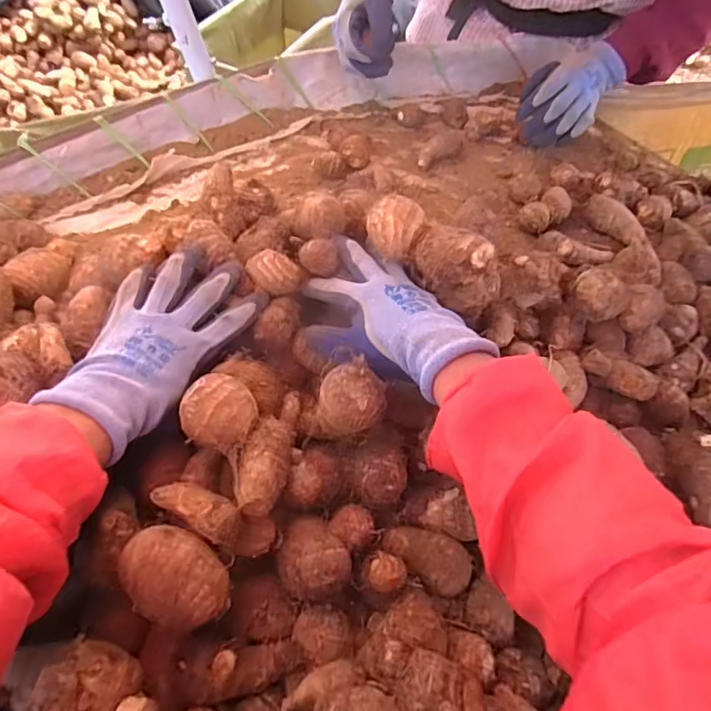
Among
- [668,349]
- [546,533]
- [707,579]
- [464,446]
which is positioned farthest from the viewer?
[668,349]

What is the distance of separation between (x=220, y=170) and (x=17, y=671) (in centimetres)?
41.2

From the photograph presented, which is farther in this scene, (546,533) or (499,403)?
(499,403)

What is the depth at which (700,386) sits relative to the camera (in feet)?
1.668

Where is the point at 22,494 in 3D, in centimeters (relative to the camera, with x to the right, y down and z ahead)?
(-18.0, 7.4, 28.7)

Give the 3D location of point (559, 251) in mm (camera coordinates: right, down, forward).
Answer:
(242, -123, 611)

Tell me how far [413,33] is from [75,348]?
77.9 cm

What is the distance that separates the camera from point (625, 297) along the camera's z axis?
512mm

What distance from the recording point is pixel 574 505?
0.899 ft

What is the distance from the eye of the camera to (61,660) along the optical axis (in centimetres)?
33.3

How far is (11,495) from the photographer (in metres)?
0.283

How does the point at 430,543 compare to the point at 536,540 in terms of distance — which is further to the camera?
the point at 430,543

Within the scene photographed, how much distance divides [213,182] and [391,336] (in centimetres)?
24.3

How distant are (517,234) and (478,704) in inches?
19.15

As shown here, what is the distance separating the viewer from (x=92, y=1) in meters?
1.703

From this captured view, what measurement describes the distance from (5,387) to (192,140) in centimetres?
48.6

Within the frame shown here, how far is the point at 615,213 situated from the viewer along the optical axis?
2.046 ft

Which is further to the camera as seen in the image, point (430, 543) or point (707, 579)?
point (430, 543)

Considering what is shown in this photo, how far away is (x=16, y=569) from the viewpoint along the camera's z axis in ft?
0.871

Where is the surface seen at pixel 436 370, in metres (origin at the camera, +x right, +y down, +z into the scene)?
(0.056, 0.010, 0.364)

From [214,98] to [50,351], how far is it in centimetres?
46.8

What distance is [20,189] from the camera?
629mm

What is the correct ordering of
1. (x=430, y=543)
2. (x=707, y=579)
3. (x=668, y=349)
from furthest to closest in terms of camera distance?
1. (x=668, y=349)
2. (x=430, y=543)
3. (x=707, y=579)
